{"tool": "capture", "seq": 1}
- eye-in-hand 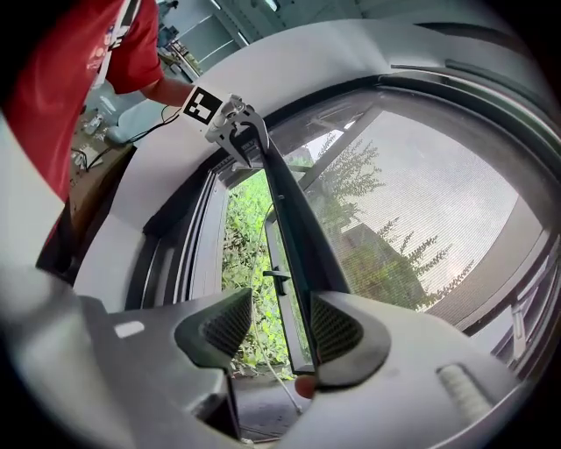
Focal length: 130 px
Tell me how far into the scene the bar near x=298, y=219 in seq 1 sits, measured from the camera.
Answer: 12.5 cm or so.
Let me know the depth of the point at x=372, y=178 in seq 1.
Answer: 34.8 cm from the camera.
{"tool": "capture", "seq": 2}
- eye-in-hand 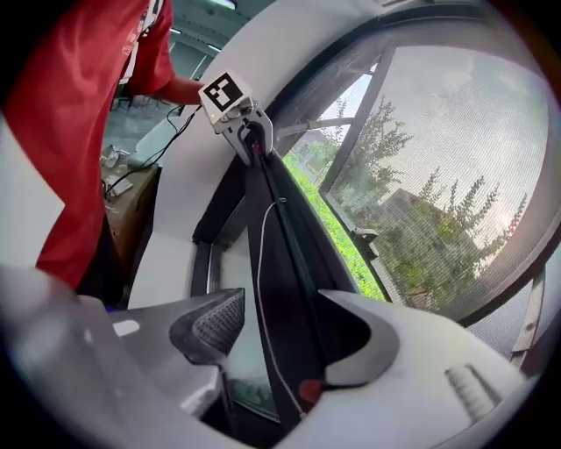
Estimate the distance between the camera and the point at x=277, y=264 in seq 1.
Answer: Approximately 54.8 cm.
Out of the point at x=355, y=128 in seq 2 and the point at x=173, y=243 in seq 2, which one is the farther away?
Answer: That's the point at x=173, y=243 in seq 2.
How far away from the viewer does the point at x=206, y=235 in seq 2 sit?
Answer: Its depth is about 71.6 cm.
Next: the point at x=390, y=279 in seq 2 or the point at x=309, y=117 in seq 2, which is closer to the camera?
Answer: The point at x=390, y=279 in seq 2 sits closer.
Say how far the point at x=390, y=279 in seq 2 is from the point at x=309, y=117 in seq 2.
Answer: Estimated: 59.9 cm.
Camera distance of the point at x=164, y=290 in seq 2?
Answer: 51.3 cm or so.
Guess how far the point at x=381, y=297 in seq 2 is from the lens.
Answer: Close to 29.9 cm.
